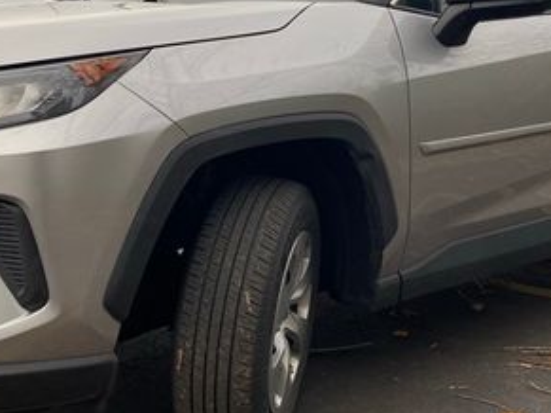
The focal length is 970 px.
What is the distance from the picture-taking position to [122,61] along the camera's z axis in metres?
2.32

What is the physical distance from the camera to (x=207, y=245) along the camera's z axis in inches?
99.5

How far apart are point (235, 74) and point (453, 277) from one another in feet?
3.87

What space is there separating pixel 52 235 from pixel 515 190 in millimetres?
1827

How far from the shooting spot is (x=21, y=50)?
2.26 meters

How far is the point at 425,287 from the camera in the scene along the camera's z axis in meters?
3.16

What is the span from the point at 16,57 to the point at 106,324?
0.67 metres

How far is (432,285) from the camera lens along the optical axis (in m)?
3.18

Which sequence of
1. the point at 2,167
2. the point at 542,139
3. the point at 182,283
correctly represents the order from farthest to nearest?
1. the point at 542,139
2. the point at 182,283
3. the point at 2,167

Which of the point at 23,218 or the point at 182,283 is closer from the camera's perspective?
the point at 23,218

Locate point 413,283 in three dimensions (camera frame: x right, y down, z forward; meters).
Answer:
(0.44, 0.24, 3.11)

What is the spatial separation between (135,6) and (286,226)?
32.2 inches

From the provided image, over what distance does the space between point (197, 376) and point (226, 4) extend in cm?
106

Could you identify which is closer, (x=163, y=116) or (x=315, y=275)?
(x=163, y=116)

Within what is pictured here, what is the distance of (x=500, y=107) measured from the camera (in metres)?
3.23

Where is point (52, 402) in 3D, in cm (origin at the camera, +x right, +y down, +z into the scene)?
(-53, 46, 229)

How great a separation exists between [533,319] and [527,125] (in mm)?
1137

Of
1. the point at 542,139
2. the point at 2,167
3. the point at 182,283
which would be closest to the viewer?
the point at 2,167

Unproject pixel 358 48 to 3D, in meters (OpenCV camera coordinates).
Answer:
(0.24, -0.46, 2.79)

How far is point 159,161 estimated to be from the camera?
90.9 inches

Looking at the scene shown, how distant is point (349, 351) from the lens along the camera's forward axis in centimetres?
376

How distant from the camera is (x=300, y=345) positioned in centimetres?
288

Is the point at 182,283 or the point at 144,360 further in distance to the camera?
the point at 144,360
